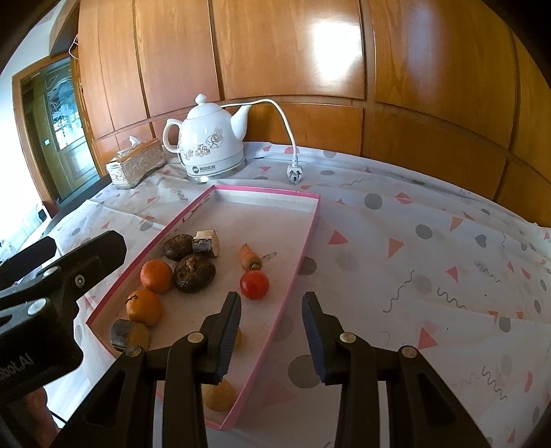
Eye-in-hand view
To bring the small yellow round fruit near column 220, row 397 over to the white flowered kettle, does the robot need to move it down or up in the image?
up
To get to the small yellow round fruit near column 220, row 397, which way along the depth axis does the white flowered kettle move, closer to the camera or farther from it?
closer
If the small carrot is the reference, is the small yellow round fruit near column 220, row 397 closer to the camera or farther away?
closer
